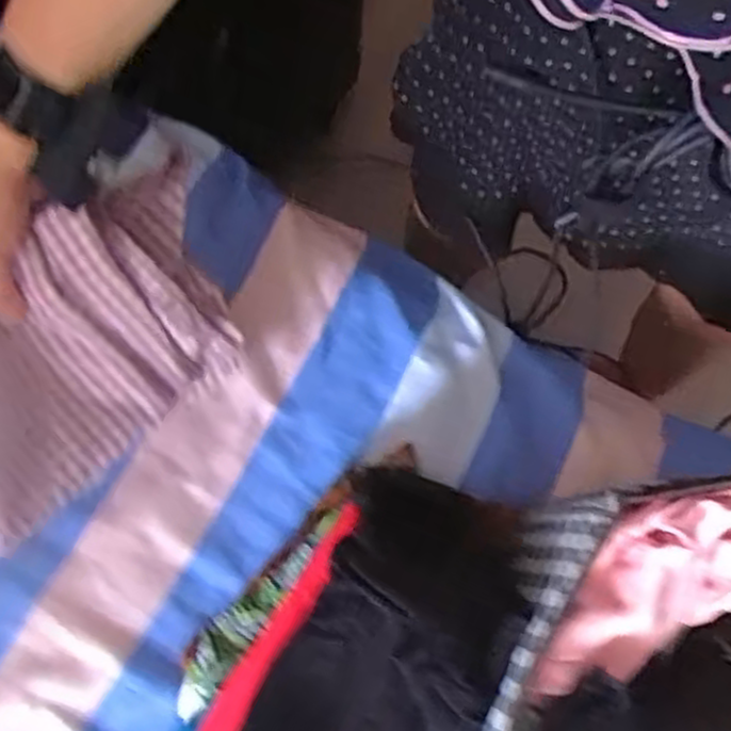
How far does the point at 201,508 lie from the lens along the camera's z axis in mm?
648

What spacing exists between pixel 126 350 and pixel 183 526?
17.0 centimetres

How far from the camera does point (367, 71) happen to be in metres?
1.230

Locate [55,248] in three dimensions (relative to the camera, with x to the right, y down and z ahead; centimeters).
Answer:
(-19.4, -7.2, 51.3)

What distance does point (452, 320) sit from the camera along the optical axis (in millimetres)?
694

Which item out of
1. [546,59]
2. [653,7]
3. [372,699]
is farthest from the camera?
[546,59]

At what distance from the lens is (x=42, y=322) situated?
20.82 inches

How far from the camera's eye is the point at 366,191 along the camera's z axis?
127.7 cm

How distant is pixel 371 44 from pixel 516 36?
726 millimetres

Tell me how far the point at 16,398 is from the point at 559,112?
41.9cm

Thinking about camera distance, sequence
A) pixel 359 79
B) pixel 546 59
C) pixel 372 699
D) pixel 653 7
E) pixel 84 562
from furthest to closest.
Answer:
1. pixel 359 79
2. pixel 84 562
3. pixel 546 59
4. pixel 372 699
5. pixel 653 7

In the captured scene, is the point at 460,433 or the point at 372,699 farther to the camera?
the point at 460,433

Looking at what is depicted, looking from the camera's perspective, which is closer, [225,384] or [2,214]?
[2,214]

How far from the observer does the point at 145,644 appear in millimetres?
602

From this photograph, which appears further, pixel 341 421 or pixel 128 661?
pixel 341 421

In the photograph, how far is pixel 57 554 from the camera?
612 millimetres

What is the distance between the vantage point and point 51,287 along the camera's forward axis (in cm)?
51.6

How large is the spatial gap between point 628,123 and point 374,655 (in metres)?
0.373

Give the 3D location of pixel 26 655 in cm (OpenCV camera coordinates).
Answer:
(-25.6, 22.0, 59.4)

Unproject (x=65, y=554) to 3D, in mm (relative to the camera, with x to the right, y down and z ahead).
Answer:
(-233, 148, 617)

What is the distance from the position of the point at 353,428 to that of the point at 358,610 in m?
0.205

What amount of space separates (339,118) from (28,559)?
827 millimetres

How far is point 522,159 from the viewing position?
2.081 ft
